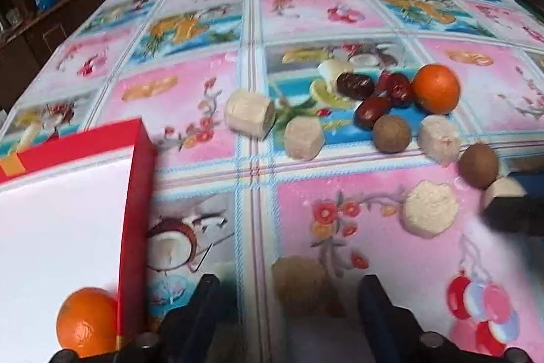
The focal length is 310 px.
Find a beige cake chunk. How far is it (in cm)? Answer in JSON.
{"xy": [247, 110], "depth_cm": 16.6}
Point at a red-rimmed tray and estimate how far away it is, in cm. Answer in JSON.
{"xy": [46, 222], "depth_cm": 15.0}
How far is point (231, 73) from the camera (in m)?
0.223
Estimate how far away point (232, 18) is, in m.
0.291
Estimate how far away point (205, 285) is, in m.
0.107
